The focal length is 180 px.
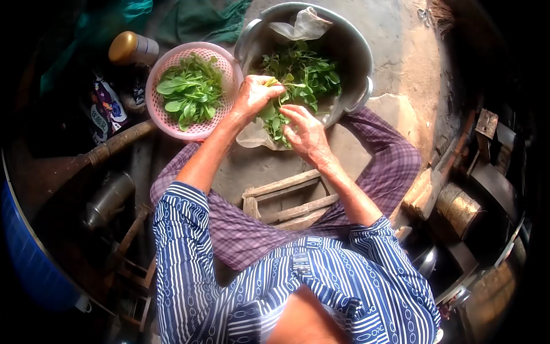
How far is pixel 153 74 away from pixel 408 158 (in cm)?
73.8

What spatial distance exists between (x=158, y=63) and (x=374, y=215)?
0.70 m

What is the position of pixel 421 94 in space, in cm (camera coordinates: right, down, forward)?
(87.2, -46.9, 61.9)

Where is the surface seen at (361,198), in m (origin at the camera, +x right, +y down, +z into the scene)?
(0.180, 0.040, 0.302)

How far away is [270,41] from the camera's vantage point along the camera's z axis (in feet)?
1.41

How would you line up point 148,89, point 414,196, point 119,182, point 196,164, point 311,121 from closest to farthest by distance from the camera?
point 196,164 < point 311,121 < point 148,89 < point 119,182 < point 414,196

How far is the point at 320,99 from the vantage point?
1.856 ft

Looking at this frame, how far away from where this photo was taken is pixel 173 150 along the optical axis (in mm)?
746

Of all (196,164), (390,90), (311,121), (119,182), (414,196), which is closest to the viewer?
(196,164)

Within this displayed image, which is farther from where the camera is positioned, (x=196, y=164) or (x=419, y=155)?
(x=419, y=155)

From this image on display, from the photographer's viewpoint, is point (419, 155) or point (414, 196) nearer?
point (419, 155)

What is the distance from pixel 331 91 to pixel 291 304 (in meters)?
0.61

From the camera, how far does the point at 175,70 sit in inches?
17.94

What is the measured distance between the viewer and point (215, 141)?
0.26 metres

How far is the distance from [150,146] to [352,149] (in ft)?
3.08

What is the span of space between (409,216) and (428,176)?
1.105 ft

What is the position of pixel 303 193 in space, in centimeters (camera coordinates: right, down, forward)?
(17.2, 7.7, 83.8)

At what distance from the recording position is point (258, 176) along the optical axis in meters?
0.79

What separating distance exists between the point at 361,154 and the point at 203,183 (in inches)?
30.07

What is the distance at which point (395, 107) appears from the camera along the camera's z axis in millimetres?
644

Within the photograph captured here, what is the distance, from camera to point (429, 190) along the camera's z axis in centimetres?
82.0

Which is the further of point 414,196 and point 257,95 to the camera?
point 414,196

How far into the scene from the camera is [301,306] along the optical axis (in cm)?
17.9
